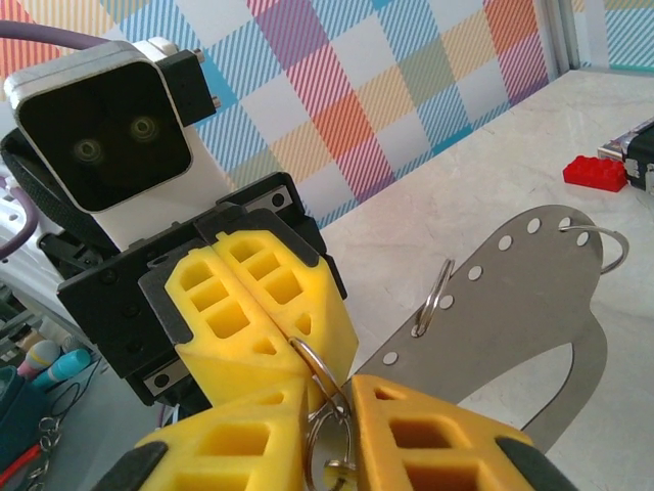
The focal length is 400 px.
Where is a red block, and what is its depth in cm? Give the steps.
Pixel: (596, 173)
Opposite edges: (593, 187), (598, 158)
Apparent size = sqrt((598 - 593)**2 + (187 - 158)**2) = 29 px
True size ~ 3.6 cm
Distance = focal length * true size / apparent size = 400 * 3.6 / 29 = 49.7 cm
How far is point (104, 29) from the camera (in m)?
0.558
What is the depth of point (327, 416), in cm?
9.8
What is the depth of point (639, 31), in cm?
60.1
